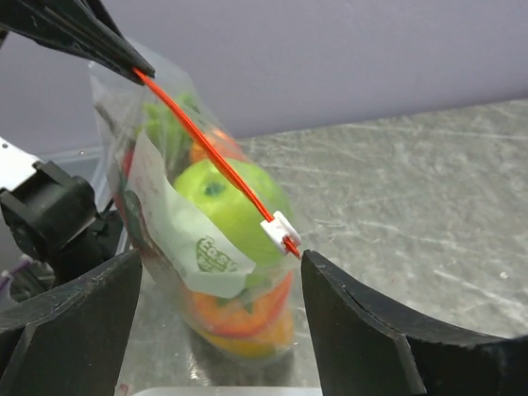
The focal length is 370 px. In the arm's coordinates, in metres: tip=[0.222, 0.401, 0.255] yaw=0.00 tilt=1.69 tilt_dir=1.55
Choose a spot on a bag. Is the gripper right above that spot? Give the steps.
Bag: pixel (193, 225)
Where the gripper would land: (257, 393)
Error right in the image ≈ -0.017 m
Error up in the image ≈ 0.037 m
Image right, in the arm's axes = (cos(yaw), sin(yaw)) = (cos(0.00), sin(0.00)) = (1.000, 0.000)
Image up, in the arm's axes = (-sin(yaw), cos(yaw)) = (0.000, 1.000)
Move = error right × image right + error up × image up = -0.017 × (1.000, 0.000) + 0.037 × (0.000, 1.000) = (-0.017, 0.037) m
New position = tip + move = (0.222, 0.401) + (-0.017, 0.037) = (0.205, 0.438) m
Length of the move = √((-0.017)² + 0.037²) = 0.041 m
Lined up (within 0.02 m)? 0.041 ≥ 0.02, so no
